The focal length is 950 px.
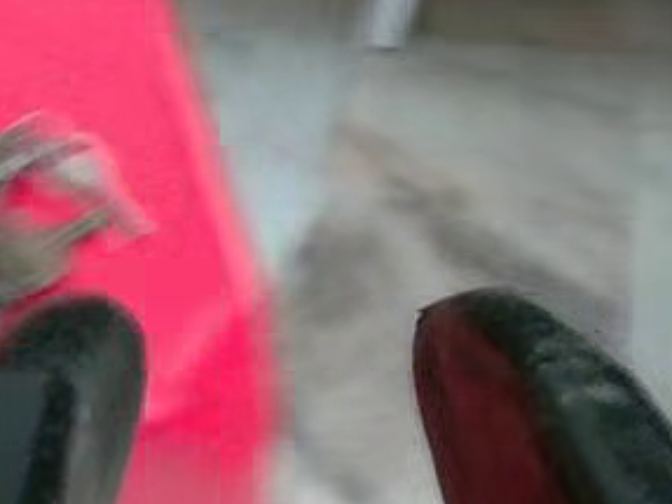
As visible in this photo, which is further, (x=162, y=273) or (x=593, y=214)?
(x=593, y=214)

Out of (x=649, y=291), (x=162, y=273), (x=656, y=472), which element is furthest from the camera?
(x=649, y=291)

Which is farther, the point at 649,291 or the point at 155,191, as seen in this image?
the point at 649,291

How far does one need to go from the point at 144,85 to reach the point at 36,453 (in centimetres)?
25.8

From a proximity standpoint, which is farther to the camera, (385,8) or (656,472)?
(385,8)

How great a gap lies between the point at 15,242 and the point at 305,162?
698mm

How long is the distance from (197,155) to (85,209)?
0.042 m

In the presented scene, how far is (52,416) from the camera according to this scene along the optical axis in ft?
0.219

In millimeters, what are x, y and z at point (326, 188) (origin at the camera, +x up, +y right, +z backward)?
(59, -13, -922)

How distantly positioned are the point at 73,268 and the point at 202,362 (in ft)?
0.144

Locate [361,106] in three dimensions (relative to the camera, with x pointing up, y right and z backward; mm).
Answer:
(149, 22, -1004)

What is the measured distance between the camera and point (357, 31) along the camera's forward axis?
3.554 feet

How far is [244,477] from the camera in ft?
0.925

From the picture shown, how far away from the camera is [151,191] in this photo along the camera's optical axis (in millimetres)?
280

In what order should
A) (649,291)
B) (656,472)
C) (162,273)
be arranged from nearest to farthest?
(656,472)
(162,273)
(649,291)

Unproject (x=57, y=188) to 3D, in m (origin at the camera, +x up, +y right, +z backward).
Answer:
(0.019, -0.083, -0.272)

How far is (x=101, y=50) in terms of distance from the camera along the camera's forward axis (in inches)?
12.44

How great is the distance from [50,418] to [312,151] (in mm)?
890

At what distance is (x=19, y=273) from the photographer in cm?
24.3

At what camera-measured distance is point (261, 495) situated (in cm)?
30.3

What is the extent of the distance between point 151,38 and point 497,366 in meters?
0.269

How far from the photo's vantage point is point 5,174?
0.264 m

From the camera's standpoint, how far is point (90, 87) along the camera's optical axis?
303 mm
